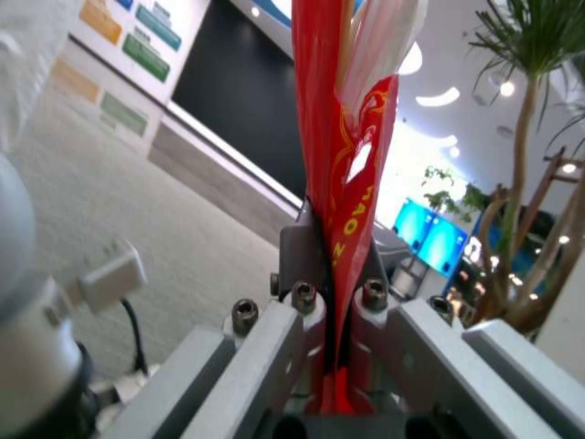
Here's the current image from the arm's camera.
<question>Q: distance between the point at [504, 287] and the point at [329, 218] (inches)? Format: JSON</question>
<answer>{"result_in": 66.5}</answer>
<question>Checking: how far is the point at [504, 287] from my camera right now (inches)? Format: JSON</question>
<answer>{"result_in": 56.7}</answer>
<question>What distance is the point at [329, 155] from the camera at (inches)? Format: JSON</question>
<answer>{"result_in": 4.5}</answer>
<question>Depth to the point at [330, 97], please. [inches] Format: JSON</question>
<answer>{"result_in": 4.4}</answer>
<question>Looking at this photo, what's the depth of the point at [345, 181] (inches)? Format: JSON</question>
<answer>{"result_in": 4.5}</answer>
